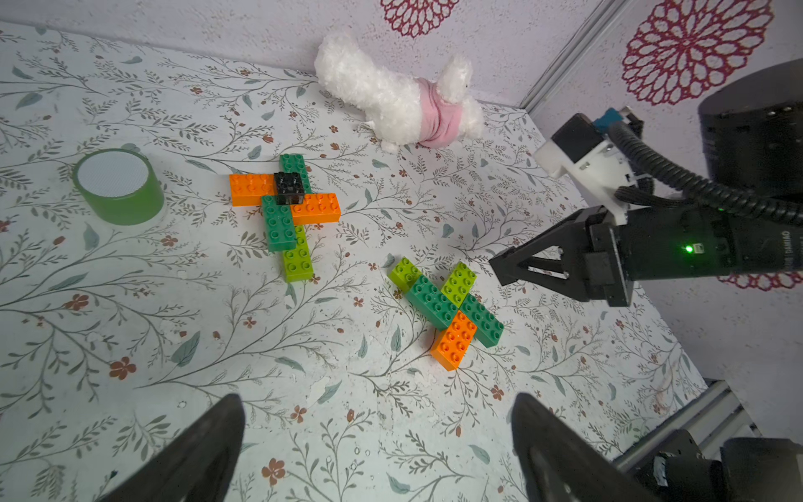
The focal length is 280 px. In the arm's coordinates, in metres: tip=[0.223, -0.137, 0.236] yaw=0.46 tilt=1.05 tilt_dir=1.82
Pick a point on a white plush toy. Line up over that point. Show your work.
White plush toy: pixel (400, 109)
Spot straight below the gripper: (302, 421)
Error right in the picture ≈ 0.085 m
Error up in the picture ≈ 0.403 m
Picture right, in the arm's axes = (cos(yaw), sin(yaw)) = (cos(0.46), sin(0.46)) = (0.896, 0.444)
Picture up, in the arm's axes = (-sin(yaw), cos(yaw)) = (-0.444, 0.896)
Move = error right · picture right + error up · picture up = 0.085 · (0.896, 0.444) + 0.403 · (-0.444, 0.896) = (-0.103, 0.399) m
New position = tip + move = (0.223, -0.137) + (-0.103, 0.399) = (0.120, 0.262) m
Length of the move = √((-0.103)² + 0.399²) = 0.412 m
Lined up before the move (within 0.02 m)? 0.412 ≥ 0.02, so no
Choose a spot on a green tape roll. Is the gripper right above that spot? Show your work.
Green tape roll: pixel (117, 186)
Spot straight below the gripper: (302, 421)
Error right in the picture ≈ -0.205 m
Error up in the picture ≈ 0.179 m
Picture right, in the arm's axes = (cos(yaw), sin(yaw)) = (cos(0.46), sin(0.46)) = (0.896, 0.444)
Picture up, in the arm's axes = (-sin(yaw), cos(yaw)) = (-0.444, 0.896)
Move = error right · picture right + error up · picture up = -0.205 · (0.896, 0.444) + 0.179 · (-0.444, 0.896) = (-0.263, 0.069) m
New position = tip + move = (0.223, -0.137) + (-0.263, 0.069) = (-0.040, -0.068) m
Length of the move = √((-0.263)² + 0.069²) = 0.272 m
Lined up (within 0.02 m)? 0.272 ≥ 0.02, so no
